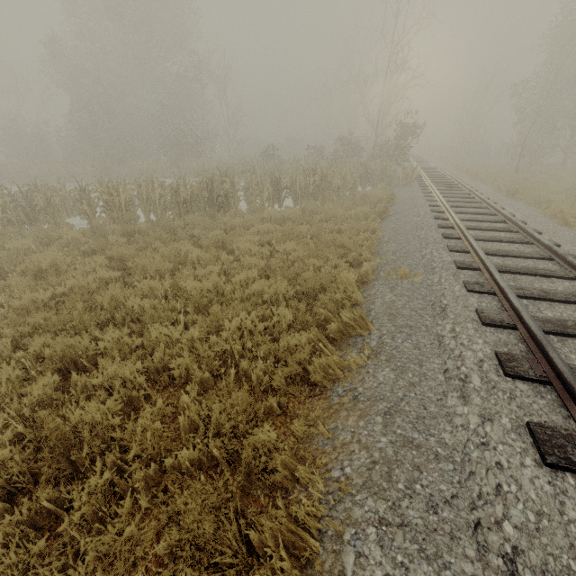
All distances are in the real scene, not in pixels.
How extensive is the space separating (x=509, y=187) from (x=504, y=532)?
16.4 m

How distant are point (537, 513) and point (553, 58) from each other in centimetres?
2722

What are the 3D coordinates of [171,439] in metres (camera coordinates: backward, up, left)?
(-3.33, -1.75, 1.35)

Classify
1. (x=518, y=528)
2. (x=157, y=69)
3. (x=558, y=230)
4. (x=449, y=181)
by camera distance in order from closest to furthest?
(x=518, y=528) → (x=558, y=230) → (x=449, y=181) → (x=157, y=69)

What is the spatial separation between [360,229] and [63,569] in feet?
29.4

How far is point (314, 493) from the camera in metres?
2.47

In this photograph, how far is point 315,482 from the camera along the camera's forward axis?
2.56 meters

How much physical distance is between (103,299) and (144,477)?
3.46 m

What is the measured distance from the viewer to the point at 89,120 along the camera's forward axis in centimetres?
2444

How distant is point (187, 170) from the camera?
83.1 ft

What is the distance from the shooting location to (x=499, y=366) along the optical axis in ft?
10.9

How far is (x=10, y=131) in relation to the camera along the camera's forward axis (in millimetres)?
30656

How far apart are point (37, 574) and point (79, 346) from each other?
2625 millimetres

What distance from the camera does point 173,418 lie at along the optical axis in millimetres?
3588

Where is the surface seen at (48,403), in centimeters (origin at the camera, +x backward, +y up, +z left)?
(-370, -149, 308)

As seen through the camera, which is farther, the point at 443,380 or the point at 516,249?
the point at 516,249

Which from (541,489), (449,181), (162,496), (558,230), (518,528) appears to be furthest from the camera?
(449,181)

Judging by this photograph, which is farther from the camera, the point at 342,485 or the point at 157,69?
the point at 157,69

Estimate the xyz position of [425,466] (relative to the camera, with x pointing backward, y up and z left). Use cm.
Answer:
(-249, -154, -119)

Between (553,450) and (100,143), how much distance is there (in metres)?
34.1

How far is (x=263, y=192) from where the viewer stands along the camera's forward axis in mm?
12547

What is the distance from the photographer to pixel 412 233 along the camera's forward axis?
8500mm

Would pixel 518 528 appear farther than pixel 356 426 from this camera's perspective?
No
